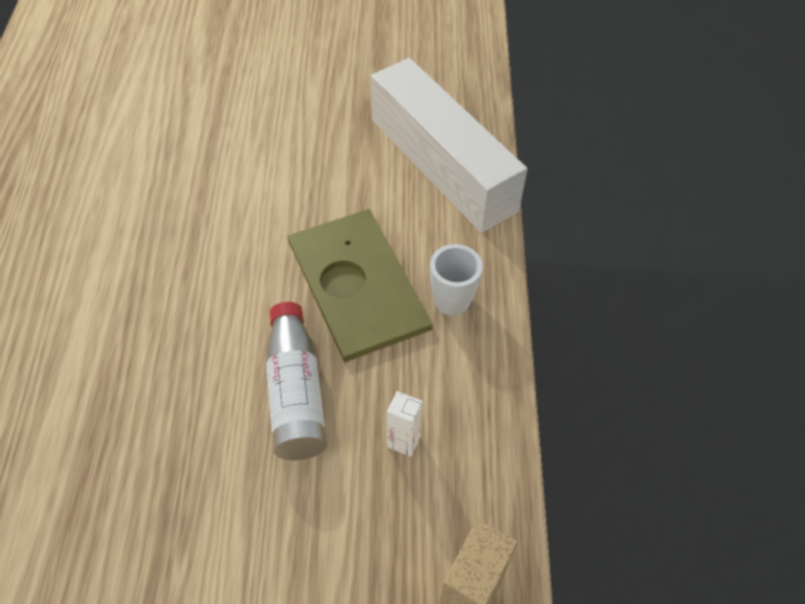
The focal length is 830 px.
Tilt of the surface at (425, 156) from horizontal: 90°
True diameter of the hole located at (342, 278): 4.4 centimetres
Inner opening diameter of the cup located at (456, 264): 3.8 centimetres
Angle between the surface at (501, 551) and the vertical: 90°
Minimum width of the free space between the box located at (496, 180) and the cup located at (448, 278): 6.6 centimetres
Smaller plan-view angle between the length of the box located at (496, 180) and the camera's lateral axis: 55°
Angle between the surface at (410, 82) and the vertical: 90°
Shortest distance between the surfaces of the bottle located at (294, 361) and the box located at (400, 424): 5.0 centimetres
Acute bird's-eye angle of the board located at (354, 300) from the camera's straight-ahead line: 25°
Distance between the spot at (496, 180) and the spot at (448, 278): 10.3 centimetres
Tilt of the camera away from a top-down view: 34°
